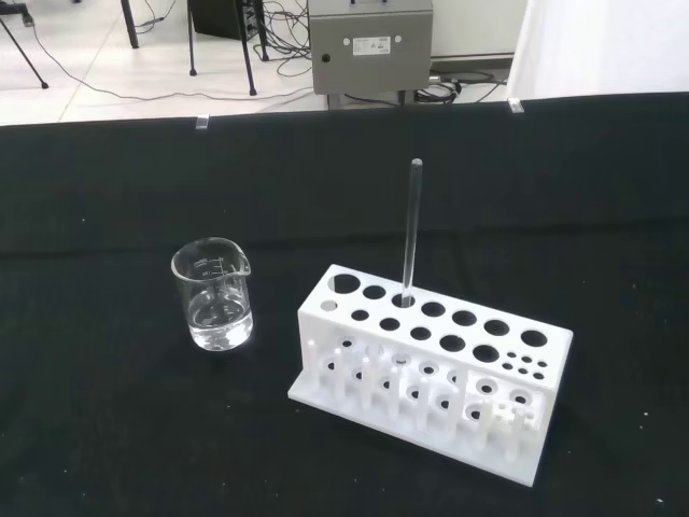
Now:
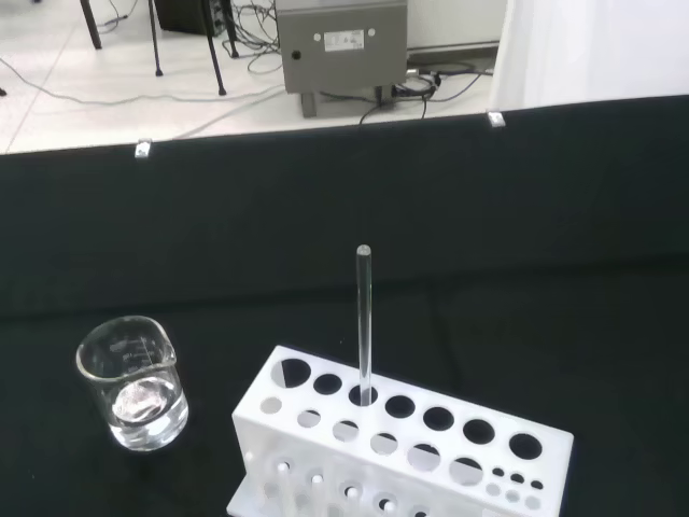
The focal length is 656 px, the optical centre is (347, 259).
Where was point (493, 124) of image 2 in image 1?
[513, 110]
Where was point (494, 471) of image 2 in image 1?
[508, 354]
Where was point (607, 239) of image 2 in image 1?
[610, 206]
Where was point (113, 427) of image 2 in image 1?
[193, 328]
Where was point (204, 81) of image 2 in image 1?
[235, 81]
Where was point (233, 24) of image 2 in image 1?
[264, 29]
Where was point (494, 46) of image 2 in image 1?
[511, 56]
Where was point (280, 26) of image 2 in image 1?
[312, 30]
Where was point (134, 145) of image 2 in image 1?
[194, 118]
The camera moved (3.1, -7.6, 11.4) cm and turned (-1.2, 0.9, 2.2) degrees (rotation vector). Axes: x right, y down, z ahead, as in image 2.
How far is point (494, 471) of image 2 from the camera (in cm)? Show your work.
In image 1: (508, 354)
Lens distortion: small
With the camera's turn undone = (508, 354) rotated by (1.2, -0.9, -2.2) degrees = (500, 334)
Shift in y = 334 − 471 = -137 px
Pixels from centre = 334 − 259 = 75 px
Depth = (focal length × move down − pixels from centre × move ahead) ÷ shift = (656 × (-7.6) − 75 × 11.4) ÷ (-137) = (-4985.6 − 855) ÷ (-137) = -5840.6 ÷ (-137) = 42.6 cm
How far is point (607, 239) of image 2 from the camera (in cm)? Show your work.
In image 1: (610, 206)
Lens distortion: small
With the camera's turn undone = (610, 206) rotated by (1.2, -0.9, -2.2) degrees = (596, 183)
Shift in y = 183 − 239 = -56 px
Pixels from centre = 183 − 259 = -76 px
Depth = (focal length × move down − pixels from centre × move ahead) ÷ shift = (656 × (-7.6) − (-76) × 11.4) ÷ (-56) = (-4985.6 − (-866.4)) ÷ (-56) = -4119.2 ÷ (-56) = 73.6 cm
